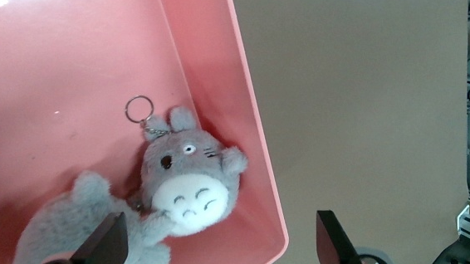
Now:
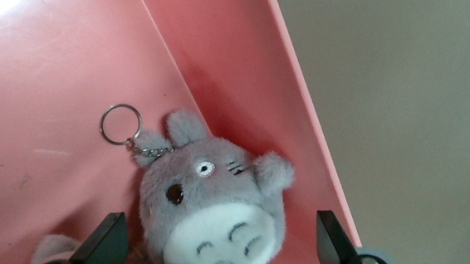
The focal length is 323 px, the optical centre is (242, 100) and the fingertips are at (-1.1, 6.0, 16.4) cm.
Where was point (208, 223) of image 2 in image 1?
[183, 184]
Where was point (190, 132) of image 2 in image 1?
[184, 123]
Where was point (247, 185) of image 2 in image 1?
[214, 165]
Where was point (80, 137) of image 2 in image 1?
[111, 112]
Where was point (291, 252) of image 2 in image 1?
[239, 218]
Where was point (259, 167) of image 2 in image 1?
[224, 155]
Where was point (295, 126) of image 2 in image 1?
[251, 132]
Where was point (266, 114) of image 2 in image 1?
[235, 121]
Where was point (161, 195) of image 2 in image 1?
[157, 161]
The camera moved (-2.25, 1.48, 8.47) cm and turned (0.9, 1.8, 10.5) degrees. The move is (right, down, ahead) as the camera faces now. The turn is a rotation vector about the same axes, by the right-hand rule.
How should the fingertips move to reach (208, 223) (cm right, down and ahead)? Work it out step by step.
Same point in image 1: (183, 184)
Lens distortion: small
Without the rotation = (183, 184) rotated by (-0.9, -1.8, -10.5) degrees = (189, 200)
Disparity in y = 200 - 223 = -23 px
Pixels from centre = 200 - 100 = 100 px
Depth = (focal length * move down - pixels from centre * move ahead) / disparity = (323 * 1.48 - 100 * 8.47) / (-23) = (478.04 - 847) / (-23) = -368.96 / (-23) = 16.0 cm
Right of the camera = (x - centre x) * depth / focal length = (208 - 242) * 16.0 / 323 = -1.7 cm
Down from the camera = (y - centre y) * depth / focal length = (223 - 100) * 16.0 / 323 = 6.1 cm
Offset = (right, down, depth) - fingertips = (-1.7, 6.1, 16.0) - (-1.1, 6.0, 16.4) = (-0.6, 0.1, -0.4) cm
If I closed now, would that point be between the fingertips? yes
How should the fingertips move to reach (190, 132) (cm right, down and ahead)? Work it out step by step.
Same point in image 1: (184, 123)
Lens distortion: small, but the parallax is too slight for a reliable depth
Depth by eye ~ 19.2 cm
Right of the camera = (x - centre x) * depth / focal length = (190 - 242) * 19.2 / 323 = -3.1 cm
Down from the camera = (y - centre y) * depth / focal length = (132 - 100) * 19.2 / 323 = 1.9 cm
Offset = (right, down, depth) - fingertips = (-3.1, 1.9, 19.2) - (-1.1, 6.0, 16.4) = (-2.0, -4.1, 2.8) cm
If I closed now, would that point be between the fingertips? no
